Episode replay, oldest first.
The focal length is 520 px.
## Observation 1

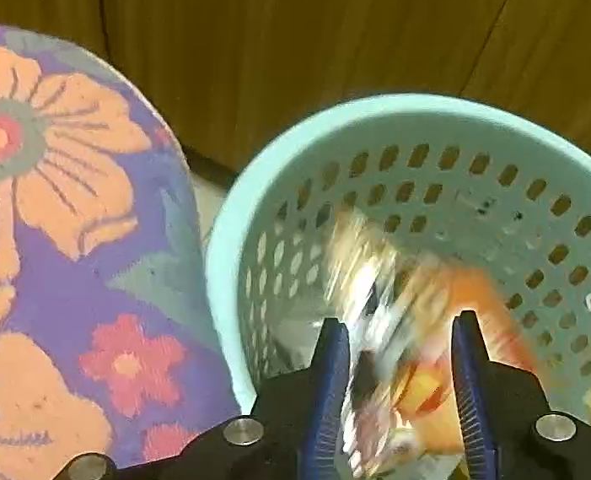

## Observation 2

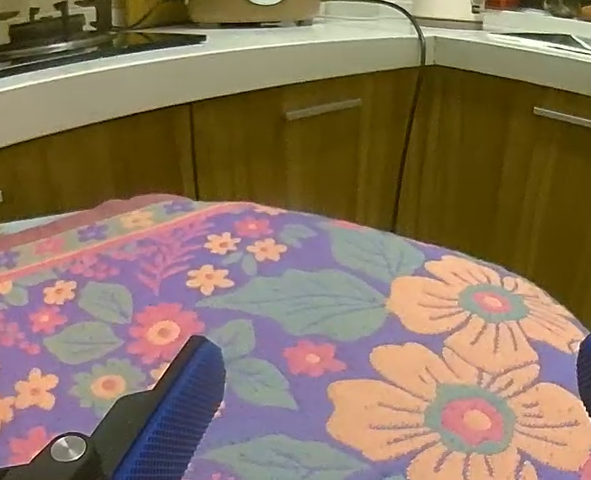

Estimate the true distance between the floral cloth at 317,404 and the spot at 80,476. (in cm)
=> 17.1
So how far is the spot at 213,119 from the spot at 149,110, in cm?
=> 8.5
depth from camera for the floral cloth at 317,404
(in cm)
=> 23.2
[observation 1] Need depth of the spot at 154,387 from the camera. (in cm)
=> 12.4
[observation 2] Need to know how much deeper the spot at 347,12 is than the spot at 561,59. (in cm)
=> 58.1
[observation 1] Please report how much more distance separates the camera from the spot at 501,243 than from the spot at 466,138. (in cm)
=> 4.8
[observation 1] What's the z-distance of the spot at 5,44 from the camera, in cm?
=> 18.5
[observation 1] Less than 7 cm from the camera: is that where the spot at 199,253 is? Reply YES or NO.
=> NO
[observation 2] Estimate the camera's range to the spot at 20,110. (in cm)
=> 41.5
